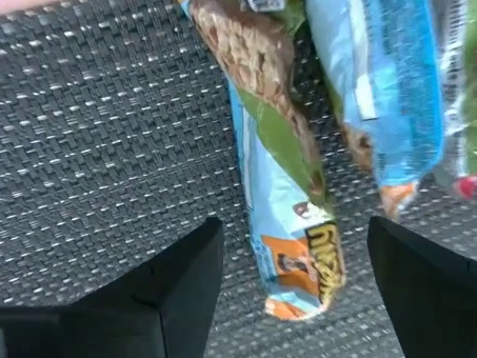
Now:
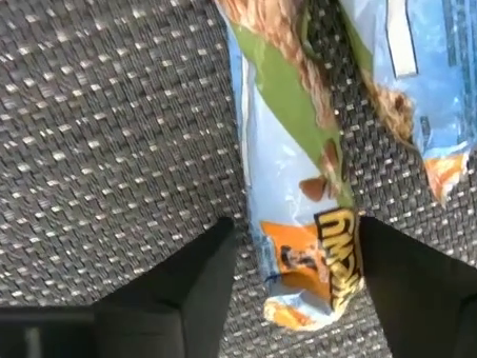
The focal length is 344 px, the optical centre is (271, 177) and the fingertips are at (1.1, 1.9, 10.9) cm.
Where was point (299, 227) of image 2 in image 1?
[293, 240]
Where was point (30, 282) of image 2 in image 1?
[49, 281]
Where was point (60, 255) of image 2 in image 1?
[77, 257]
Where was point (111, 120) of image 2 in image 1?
[125, 145]
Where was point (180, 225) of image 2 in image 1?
[180, 233]
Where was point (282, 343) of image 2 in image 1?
[265, 331]
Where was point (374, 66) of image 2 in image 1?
[344, 110]
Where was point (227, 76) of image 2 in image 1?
[225, 111]
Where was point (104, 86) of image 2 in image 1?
[120, 117]
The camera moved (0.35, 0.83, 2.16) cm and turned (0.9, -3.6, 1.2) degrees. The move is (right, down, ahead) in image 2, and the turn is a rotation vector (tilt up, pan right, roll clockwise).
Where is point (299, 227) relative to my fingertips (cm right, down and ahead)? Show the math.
In image 1: (293, 240)
Lens distortion: small
With the camera's turn undone = (293, 240) rotated by (-0.9, 3.6, -1.2) degrees = (316, 245)
Disparity in y = 245 - 227 = 18 px
Pixels from centre = 245 - 177 = 68 px
Depth = (focal length × move down - pixels from centre × move ahead) / disparity = (344 × 0.83 - 68 × 2.16) / 18 = (285.52 - 146.88) / 18 = 138.64 / 18 = 7.7 cm
Right of the camera = (x - centre x) × depth / focal length = (299 - 271) × 7.7 / 344 = 0.6 cm
Down from the camera = (y - centre y) × depth / focal length = (227 - 177) × 7.7 / 344 = 1.1 cm
From the fingertips = (right, down, depth) - fingertips = (0.6, 1.1, 7.7) - (1.1, 1.9, 10.9) = (-0.5, -0.8, -3.2) cm
Would closing now pinch that exact spot? maybe
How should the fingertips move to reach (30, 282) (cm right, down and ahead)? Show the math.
In image 1: (49, 281)
Lens distortion: small
With the camera's turn undone = (49, 281) rotated by (-0.9, 3.6, -1.2) degrees = (80, 287)
Disparity in x = 80 - 30 = 50 px
Pixels from centre = 80 - 271 = -191 px
Depth = (focal length × move right - pixels from centre × move ahead) / disparity = (344 × 0.35 - (-191) × 2.16) / 50 = (120.4 - (-412.56)) / 50 = 532.96 / 50 = 10.7 cm
Right of the camera = (x - centre x) × depth / focal length = (30 - 271) × 10.7 / 344 = -7.5 cm
Down from the camera = (y - centre y) × depth / focal length = (282 - 177) × 10.7 / 344 = 3.3 cm
From the fingertips = (right, down, depth) - fingertips = (-7.5, 3.3, 10.7) - (1.1, 1.9, 10.9) = (-8.6, 1.4, -0.2) cm
Would closing now pinch that exact spot? no
